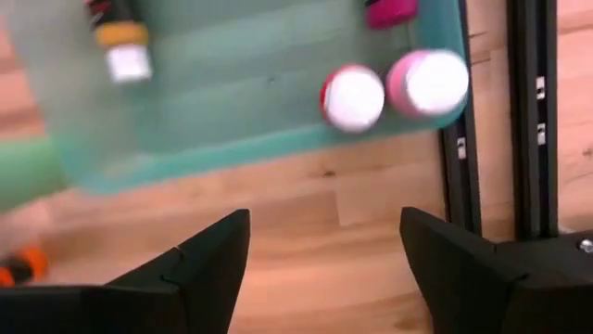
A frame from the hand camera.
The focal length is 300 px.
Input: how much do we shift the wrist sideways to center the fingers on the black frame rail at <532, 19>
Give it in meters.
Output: 0.147 meters to the right.
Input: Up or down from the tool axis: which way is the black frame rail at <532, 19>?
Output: Up.
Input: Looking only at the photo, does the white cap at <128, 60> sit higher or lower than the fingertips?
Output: Higher.
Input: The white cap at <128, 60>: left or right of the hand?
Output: Left.
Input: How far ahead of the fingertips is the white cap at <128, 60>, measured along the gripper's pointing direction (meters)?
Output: ~0.136 meters.
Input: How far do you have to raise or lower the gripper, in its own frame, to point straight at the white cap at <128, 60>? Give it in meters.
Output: 0.052 meters up.
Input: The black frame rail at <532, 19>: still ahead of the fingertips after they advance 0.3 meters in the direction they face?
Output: Nope.
